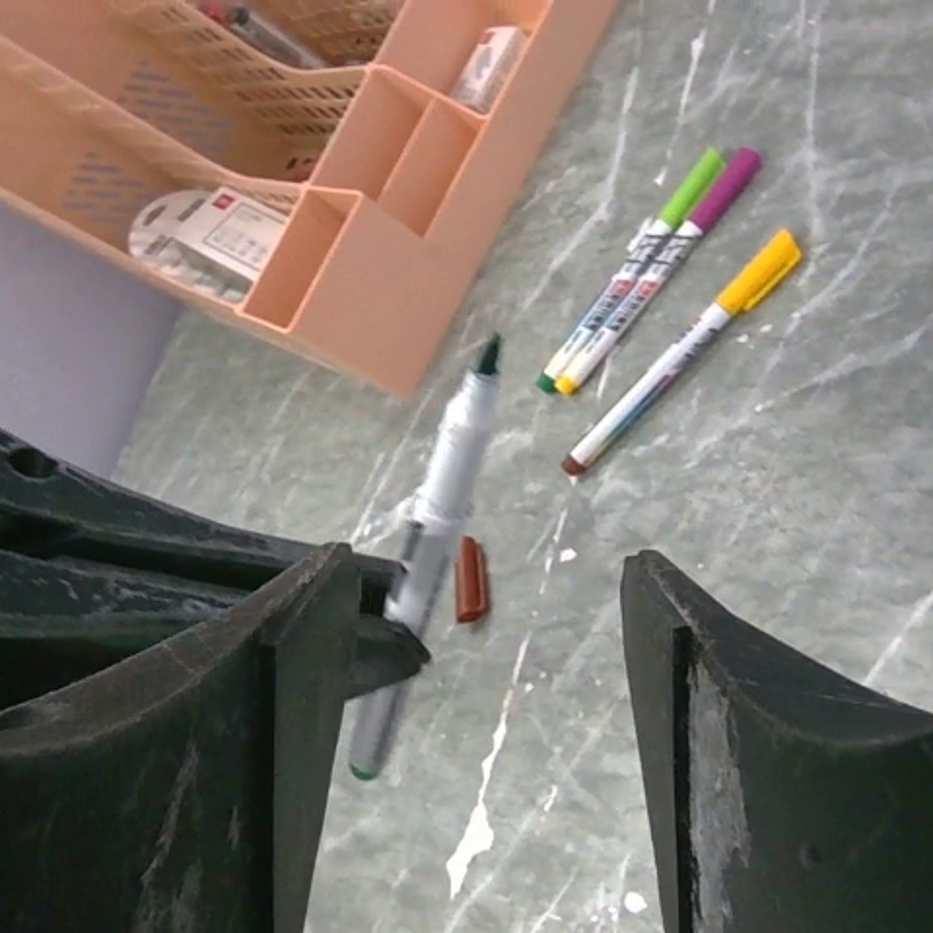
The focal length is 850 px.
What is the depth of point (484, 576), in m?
0.41
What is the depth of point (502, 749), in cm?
36.4
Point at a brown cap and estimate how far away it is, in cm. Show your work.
Pixel: (471, 582)
Edge pixels: (473, 537), (473, 621)
Apparent span = 621 - 537 = 84 px
True span ≈ 4.1 cm
Distance = focal length * true span / apparent span = 850 * 4.1 / 84 = 41.5 cm
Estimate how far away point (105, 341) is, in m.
0.74
